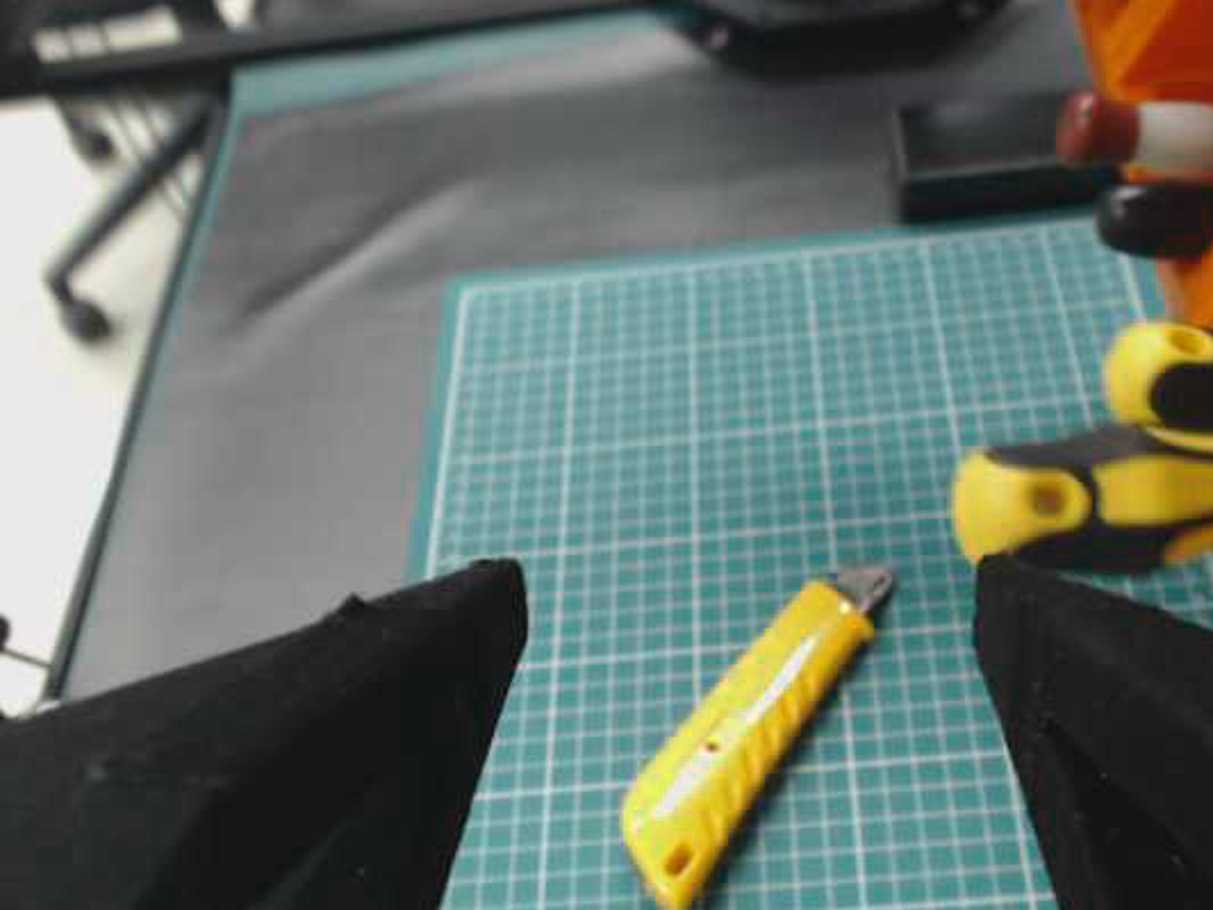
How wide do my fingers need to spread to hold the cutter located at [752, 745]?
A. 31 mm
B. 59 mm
A
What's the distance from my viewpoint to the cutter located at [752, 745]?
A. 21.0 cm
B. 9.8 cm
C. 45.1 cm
C
